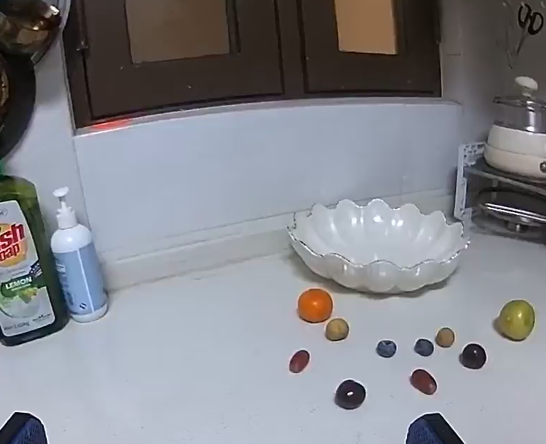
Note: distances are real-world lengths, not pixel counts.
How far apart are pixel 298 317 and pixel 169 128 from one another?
33.7 cm

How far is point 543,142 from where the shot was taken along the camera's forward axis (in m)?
0.692

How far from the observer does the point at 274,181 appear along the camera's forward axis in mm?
739

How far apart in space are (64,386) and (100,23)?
0.544m

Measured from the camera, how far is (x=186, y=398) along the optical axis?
16.07 inches

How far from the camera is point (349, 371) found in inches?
17.47

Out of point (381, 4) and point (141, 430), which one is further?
point (381, 4)

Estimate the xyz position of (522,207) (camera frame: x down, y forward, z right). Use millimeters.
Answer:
(-51, 831, 538)

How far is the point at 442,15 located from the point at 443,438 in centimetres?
98.5

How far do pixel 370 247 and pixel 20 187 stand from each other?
555 mm

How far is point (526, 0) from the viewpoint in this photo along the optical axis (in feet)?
2.272

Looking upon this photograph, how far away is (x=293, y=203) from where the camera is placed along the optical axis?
2.512 ft

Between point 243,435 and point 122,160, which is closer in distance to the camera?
point 243,435

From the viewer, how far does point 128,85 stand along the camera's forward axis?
0.659 meters

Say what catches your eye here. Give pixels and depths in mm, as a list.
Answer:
- white bowl [376, 247]: 738 mm
- desk [175, 414]: 386 mm

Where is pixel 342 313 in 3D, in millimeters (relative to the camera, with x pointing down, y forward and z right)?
(118, 557, 93)

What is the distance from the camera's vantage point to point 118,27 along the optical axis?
0.625 m

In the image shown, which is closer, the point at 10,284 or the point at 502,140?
the point at 10,284
